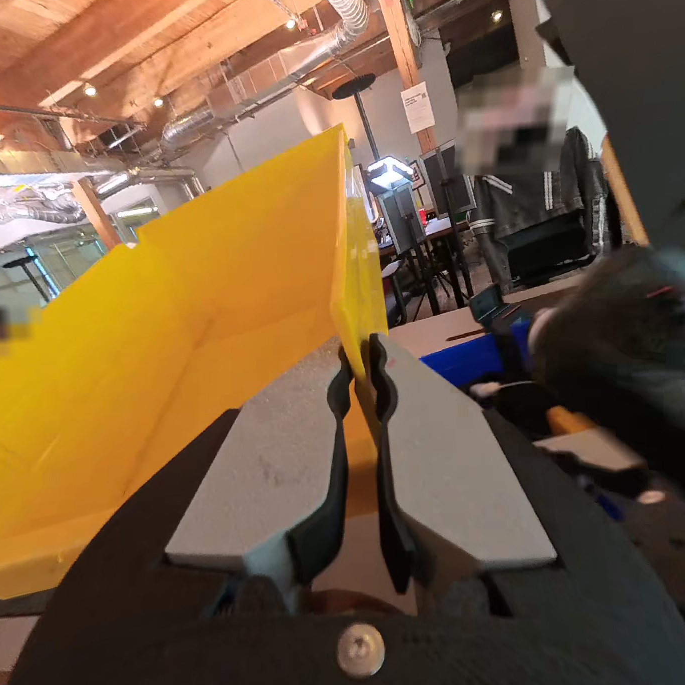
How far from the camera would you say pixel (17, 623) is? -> Close to 49.3 cm.
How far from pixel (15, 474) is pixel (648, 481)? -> Looks like 28.7 cm.
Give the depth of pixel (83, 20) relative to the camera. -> Estimated at 419.5 cm.
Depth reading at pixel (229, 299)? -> Estimated at 39.0 cm.
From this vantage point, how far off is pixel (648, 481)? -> Approximately 15.5 cm.
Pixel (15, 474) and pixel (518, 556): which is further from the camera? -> Pixel (15, 474), I'd say.
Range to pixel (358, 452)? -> That's 13.8 cm.
